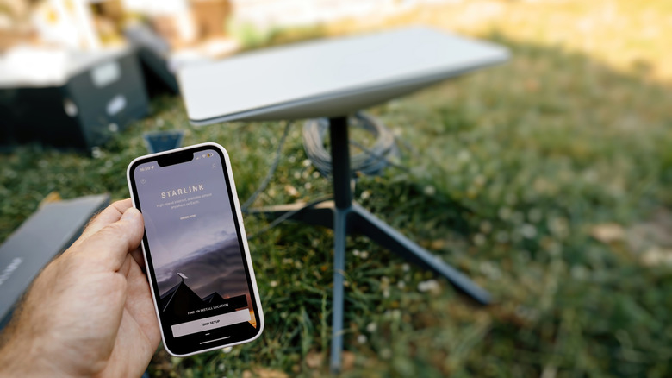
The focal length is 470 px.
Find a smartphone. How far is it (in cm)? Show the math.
Position in the image: (196, 249)
Edges: (175, 149), (216, 348)
Apparent span = √((216 − 175)² + (348 − 149)²) = 203 px
True span ≈ 16.6 cm
Depth = focal length × true span ÷ apparent span = 470 × 16.6 ÷ 203 = 38.4 cm
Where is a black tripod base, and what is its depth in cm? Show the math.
Position in the image: (376, 234)
Edges: (252, 210), (488, 303)
Apparent span = √((488 − 252)² + (303 − 210)²) = 254 px
True span ≈ 46.1 cm
Depth = focal length × true span ÷ apparent span = 470 × 46.1 ÷ 254 = 85.3 cm
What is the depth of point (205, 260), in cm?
38.7
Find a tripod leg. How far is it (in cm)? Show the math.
Position in the image: (339, 286)
Edges: (335, 371), (340, 209)
Apparent span = √((340 − 335)² + (371 − 209)²) = 162 px
True span ≈ 27.3 cm
Depth = focal length × true span ÷ apparent span = 470 × 27.3 ÷ 162 = 79.2 cm
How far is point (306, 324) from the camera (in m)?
0.772
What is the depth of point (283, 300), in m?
0.796
